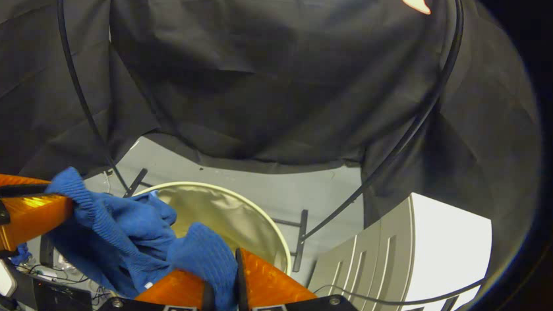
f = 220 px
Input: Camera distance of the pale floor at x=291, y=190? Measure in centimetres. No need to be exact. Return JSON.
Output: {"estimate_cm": 112}
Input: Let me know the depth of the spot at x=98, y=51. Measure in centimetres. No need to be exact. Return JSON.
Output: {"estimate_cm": 54}
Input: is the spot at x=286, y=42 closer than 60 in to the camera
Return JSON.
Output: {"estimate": true}
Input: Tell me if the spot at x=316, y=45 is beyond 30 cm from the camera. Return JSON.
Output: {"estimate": true}
